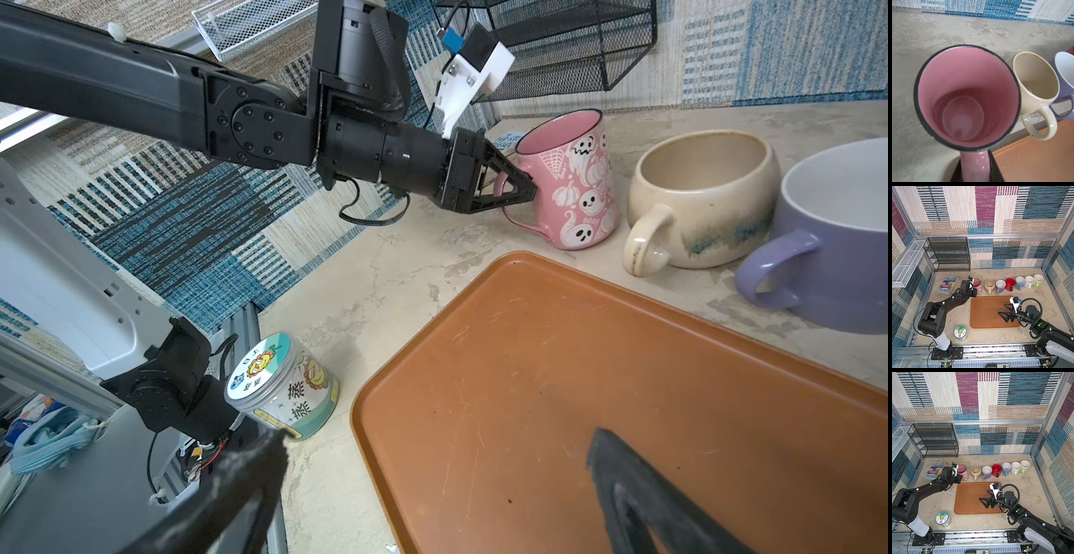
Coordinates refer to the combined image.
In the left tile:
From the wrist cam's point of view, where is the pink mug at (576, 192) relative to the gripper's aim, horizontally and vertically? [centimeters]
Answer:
right 14.4, then up 1.3
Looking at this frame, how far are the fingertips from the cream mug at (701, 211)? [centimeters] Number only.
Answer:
25.7
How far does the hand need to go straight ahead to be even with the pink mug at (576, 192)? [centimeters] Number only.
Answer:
25.5
